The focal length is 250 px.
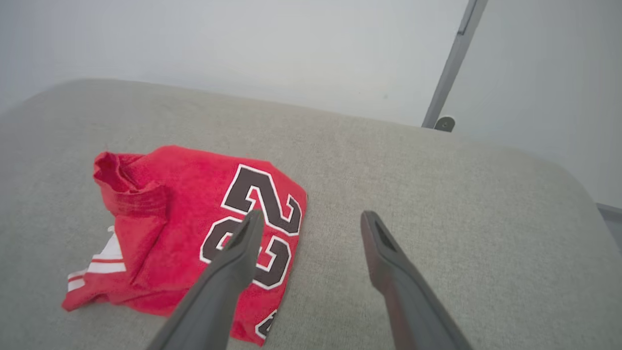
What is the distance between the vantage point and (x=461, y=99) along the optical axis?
609 millimetres

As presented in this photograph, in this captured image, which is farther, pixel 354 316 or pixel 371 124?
pixel 371 124

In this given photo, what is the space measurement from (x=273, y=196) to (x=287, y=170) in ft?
0.307

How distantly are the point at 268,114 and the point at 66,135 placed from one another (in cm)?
33.8

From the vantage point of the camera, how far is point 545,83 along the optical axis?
1.734 ft

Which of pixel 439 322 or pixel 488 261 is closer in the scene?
pixel 439 322

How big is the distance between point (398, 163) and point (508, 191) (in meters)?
0.145

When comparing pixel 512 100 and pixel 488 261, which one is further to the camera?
pixel 512 100

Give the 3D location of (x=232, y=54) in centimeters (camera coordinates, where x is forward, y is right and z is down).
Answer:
(60.4, -19.5, -30.1)

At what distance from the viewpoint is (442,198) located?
303 millimetres

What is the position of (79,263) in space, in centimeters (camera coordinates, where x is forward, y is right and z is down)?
(24.3, -24.0, 9.3)

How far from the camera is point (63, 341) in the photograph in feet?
0.666

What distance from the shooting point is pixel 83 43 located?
667 millimetres

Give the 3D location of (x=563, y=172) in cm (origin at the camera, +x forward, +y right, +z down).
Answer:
(37.0, 39.6, -0.4)

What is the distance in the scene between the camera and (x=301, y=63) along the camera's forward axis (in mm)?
580

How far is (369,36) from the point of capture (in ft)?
1.655

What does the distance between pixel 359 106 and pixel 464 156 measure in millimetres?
314

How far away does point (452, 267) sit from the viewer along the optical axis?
0.801 feet

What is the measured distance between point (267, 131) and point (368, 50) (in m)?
0.309

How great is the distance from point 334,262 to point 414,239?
9.1 cm

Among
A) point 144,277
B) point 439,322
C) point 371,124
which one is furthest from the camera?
point 371,124

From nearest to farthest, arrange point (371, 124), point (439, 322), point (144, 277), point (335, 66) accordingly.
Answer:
point (439, 322) < point (144, 277) < point (371, 124) < point (335, 66)

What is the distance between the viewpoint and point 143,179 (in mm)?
234
